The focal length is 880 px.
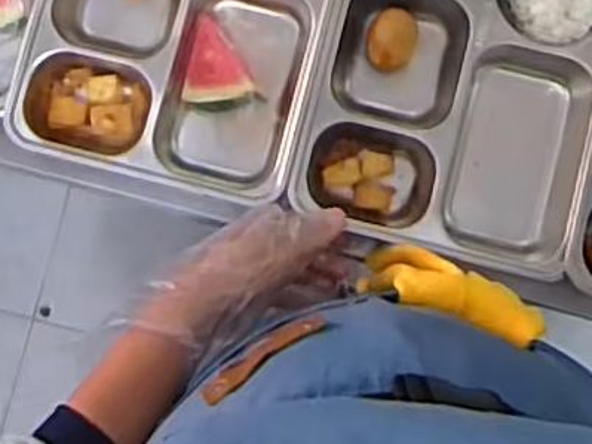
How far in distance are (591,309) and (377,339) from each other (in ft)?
0.90

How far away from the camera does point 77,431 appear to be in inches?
20.90

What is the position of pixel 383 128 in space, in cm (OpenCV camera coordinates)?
(6.8, -7.3, 67.6)

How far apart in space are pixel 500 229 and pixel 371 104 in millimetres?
143

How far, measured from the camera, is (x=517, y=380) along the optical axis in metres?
0.50

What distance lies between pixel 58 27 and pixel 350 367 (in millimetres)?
370

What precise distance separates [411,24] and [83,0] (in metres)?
0.27

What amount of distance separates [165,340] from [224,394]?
62 mm

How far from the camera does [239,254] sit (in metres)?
0.59

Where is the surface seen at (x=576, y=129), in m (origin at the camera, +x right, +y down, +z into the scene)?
(0.223, -0.074, 0.693)

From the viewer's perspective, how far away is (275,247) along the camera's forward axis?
1.967ft

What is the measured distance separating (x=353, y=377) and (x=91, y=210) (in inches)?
45.10

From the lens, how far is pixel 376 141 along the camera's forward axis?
69.3 centimetres

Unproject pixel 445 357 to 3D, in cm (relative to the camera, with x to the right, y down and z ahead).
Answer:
(8.0, 7.1, 48.3)

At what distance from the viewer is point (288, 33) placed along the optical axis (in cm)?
70.0

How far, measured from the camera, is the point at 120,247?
157.1 centimetres

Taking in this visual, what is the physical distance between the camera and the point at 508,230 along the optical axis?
27.93 inches

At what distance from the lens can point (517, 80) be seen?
2.297ft
